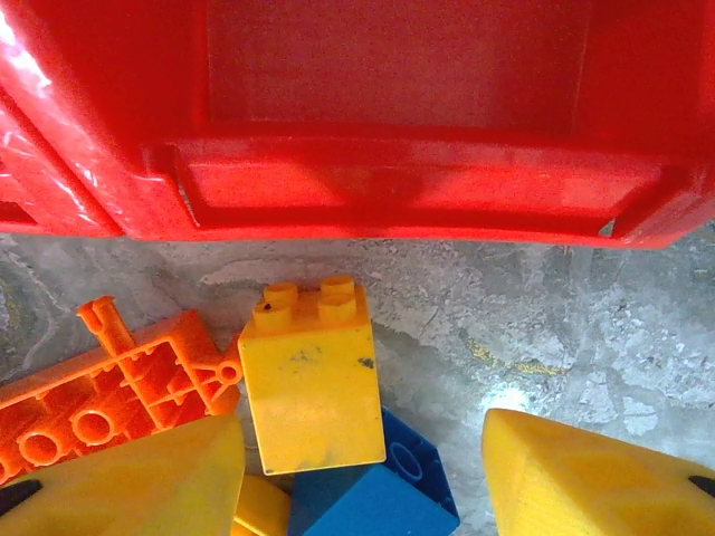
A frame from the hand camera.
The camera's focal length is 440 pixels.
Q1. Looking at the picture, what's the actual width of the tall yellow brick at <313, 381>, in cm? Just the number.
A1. 3.2

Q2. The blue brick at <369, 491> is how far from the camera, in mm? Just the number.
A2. 114

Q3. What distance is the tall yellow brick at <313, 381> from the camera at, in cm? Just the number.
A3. 10.5

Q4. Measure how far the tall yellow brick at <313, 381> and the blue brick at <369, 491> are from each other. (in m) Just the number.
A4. 0.036

